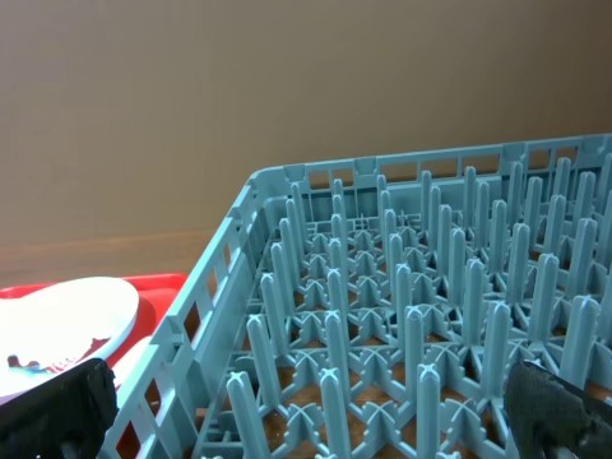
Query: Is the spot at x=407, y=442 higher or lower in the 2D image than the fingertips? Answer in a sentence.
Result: The spot at x=407, y=442 is lower in the 2D image.
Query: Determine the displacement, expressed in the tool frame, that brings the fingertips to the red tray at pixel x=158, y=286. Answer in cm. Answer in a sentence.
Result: The gripper should go 18.6 cm left, 20.0 cm down and 35.4 cm forward.
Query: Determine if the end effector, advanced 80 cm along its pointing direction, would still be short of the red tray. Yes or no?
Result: No
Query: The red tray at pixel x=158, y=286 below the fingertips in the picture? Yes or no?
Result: No.
